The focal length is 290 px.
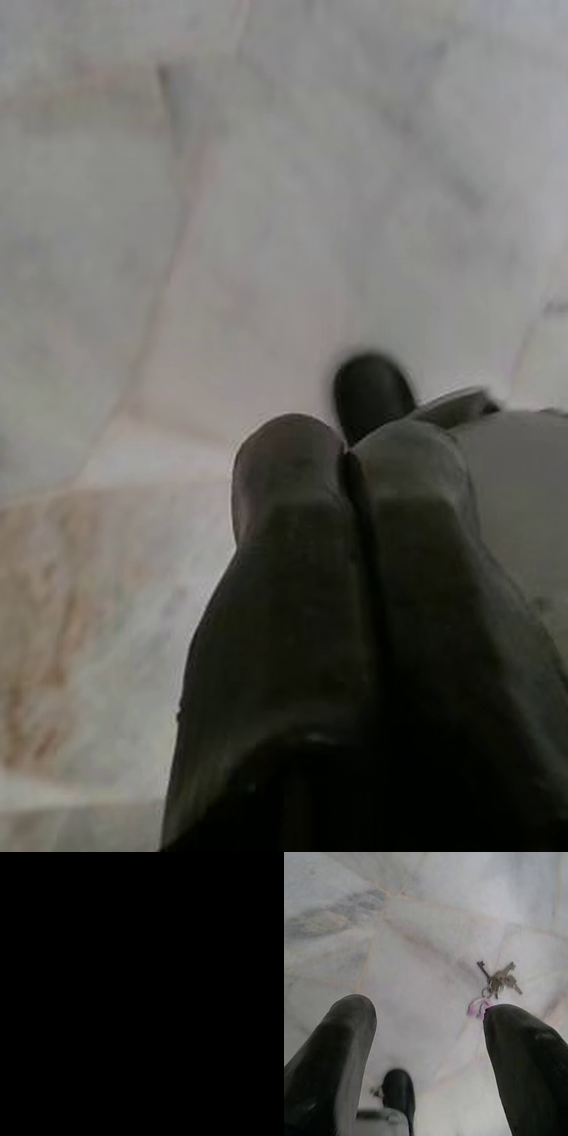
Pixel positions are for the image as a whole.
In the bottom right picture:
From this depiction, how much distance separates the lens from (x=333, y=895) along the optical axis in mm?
712

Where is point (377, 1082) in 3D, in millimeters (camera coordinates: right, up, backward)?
(-115, -209, -660)

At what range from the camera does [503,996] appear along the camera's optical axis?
0.71m

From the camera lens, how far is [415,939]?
712 mm

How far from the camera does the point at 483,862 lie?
29.82 inches

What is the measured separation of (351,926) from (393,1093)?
1.358ft

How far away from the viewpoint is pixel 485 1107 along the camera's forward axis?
2.225 feet

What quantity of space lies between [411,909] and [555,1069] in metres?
0.70

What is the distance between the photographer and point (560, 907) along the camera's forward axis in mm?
760

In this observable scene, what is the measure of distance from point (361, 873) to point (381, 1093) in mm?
551

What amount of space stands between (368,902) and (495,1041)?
691 mm

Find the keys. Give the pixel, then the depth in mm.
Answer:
(499, 981), 712 mm

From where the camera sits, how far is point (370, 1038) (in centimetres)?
9.7

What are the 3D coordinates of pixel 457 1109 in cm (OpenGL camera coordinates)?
(7.3, -27.2, -67.2)

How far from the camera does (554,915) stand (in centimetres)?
75.5

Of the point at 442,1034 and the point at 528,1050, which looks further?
the point at 442,1034

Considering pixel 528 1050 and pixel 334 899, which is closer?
pixel 528 1050

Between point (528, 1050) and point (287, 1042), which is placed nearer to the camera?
point (528, 1050)
